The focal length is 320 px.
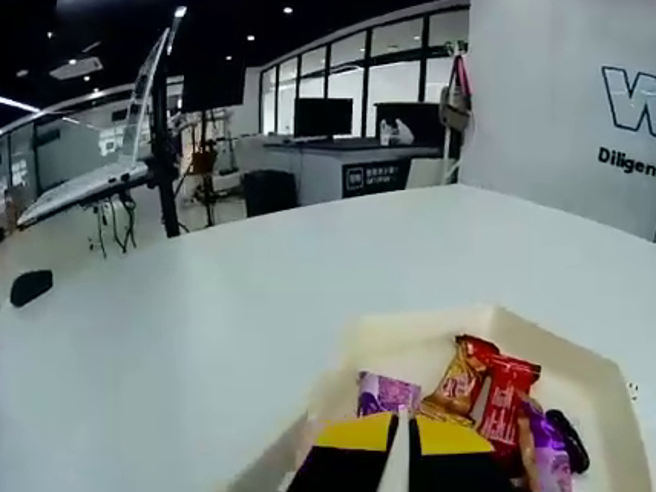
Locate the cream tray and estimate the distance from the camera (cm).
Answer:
(610, 420), 11.9 cm

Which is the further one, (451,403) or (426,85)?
(426,85)

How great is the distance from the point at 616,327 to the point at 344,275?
31.8cm

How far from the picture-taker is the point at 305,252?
17.79 inches

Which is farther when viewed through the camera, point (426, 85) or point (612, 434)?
point (426, 85)

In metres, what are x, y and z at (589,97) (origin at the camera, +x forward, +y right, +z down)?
(1.529, 1.732, -1.118)

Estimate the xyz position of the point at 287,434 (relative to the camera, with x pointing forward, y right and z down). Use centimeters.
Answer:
(17.4, -3.0, 11.4)

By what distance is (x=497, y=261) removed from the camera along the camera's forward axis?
395 mm

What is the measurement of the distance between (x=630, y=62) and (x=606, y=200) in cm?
107.1

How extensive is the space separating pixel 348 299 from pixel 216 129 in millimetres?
4537

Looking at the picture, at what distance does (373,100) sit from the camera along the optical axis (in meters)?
3.798

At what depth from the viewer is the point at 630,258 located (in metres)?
0.380

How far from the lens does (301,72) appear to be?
4899 millimetres

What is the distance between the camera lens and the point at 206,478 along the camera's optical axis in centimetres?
14.4

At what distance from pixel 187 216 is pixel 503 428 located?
3679 mm

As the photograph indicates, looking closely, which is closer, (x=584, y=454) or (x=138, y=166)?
(x=584, y=454)

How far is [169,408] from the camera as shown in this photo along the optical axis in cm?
19.5

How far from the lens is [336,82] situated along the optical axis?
14.124 feet
